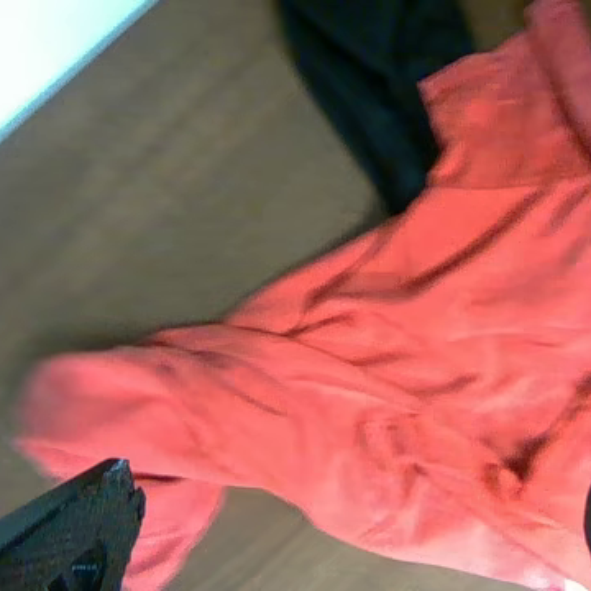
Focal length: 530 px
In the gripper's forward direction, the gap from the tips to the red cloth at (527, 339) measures 261mm.
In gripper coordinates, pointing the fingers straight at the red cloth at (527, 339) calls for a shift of 117mm right and 115mm down.
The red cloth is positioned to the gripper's right.
